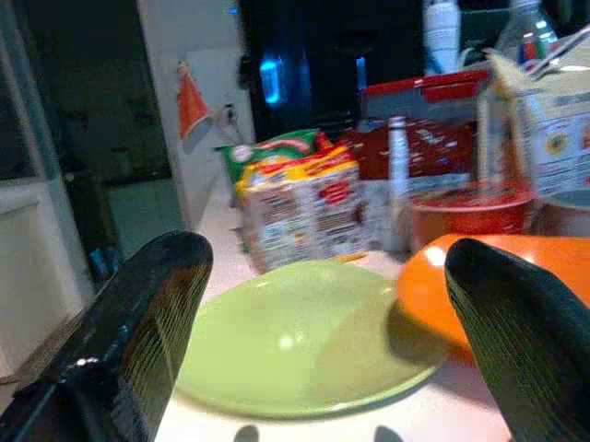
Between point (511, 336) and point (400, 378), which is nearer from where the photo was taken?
point (511, 336)

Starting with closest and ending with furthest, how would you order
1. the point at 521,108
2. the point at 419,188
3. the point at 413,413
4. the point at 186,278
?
the point at 186,278
the point at 413,413
the point at 521,108
the point at 419,188

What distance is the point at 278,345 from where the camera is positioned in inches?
12.04

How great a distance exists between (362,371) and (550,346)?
0.677 feet

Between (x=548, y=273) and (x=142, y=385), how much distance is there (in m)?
0.080

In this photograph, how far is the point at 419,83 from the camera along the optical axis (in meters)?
0.498

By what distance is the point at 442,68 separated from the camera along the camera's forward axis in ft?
1.988

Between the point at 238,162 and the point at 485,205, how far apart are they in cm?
30.8

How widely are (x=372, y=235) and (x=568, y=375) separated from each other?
1.395 feet

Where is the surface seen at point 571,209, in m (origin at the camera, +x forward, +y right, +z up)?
(0.319, 0.232, 0.010)

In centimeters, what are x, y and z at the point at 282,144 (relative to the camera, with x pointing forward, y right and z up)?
(52.4, -2.2, 10.7)

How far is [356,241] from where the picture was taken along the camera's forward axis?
1.518 ft

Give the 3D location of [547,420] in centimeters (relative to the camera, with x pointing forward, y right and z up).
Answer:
(6.4, 4.2, -3.4)

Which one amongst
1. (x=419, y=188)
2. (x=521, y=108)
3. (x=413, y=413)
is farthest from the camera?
(x=419, y=188)

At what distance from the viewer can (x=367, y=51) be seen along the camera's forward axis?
564 mm

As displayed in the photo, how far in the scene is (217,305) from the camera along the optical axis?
1.207ft

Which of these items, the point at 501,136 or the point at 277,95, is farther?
the point at 277,95

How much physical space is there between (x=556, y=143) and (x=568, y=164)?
0.093ft

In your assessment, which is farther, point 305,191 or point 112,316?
point 305,191

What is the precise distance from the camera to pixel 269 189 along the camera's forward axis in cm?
42.3

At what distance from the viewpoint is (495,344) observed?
0.079 m

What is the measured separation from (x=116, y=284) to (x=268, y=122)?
54.2 cm

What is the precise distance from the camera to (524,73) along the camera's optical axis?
404mm
